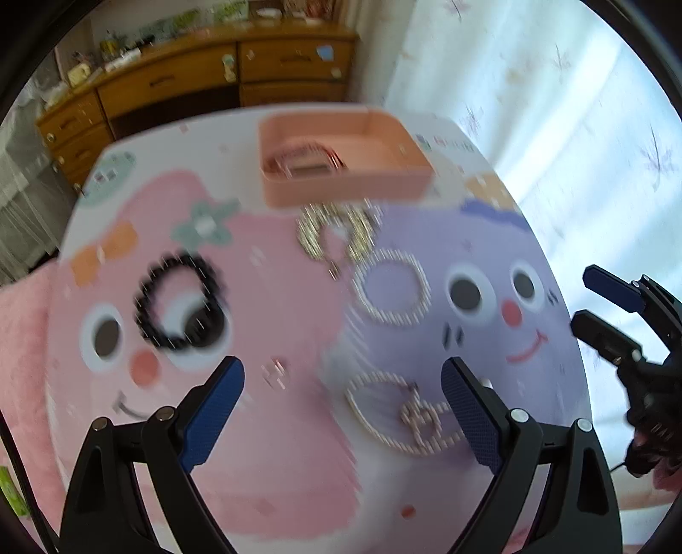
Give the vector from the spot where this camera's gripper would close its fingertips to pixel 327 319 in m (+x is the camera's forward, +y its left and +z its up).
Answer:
(0.086, 0.010, 0.009)

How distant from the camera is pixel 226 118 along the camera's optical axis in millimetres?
318

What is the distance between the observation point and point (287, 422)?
7.03 inches

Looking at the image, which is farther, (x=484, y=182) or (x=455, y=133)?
(x=455, y=133)

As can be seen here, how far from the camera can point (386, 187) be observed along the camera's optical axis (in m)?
0.255

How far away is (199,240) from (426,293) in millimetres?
225

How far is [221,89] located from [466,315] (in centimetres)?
87.3

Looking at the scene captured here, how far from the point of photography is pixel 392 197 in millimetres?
274

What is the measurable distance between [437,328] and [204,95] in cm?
88.8

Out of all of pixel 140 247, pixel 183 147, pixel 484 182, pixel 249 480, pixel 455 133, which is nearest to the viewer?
pixel 249 480

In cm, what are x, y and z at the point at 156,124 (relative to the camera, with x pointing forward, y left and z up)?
(59.2, 62.0, 55.6)

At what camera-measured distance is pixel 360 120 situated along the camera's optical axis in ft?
0.979

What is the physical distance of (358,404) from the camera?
192mm

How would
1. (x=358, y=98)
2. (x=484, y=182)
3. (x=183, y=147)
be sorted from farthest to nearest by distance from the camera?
1. (x=358, y=98)
2. (x=484, y=182)
3. (x=183, y=147)

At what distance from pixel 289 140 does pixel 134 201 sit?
0.214m

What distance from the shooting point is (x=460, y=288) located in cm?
24.9

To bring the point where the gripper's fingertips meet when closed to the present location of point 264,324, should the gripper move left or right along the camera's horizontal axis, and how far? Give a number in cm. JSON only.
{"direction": "left", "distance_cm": 6.1}

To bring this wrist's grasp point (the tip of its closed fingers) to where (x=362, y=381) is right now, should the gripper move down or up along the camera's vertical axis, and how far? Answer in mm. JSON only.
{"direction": "down", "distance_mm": 39}

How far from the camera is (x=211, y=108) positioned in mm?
622

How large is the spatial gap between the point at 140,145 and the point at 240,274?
0.316 metres

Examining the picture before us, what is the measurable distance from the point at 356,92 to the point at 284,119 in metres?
0.560

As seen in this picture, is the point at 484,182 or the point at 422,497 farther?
the point at 484,182

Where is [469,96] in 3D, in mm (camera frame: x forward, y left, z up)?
(351, -244, 363)

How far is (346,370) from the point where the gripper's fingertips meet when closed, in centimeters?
7.8

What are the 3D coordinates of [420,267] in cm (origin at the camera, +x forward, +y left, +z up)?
(24.7, -7.8, 2.1)

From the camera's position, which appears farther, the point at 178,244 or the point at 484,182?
the point at 484,182

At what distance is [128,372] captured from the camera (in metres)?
0.168
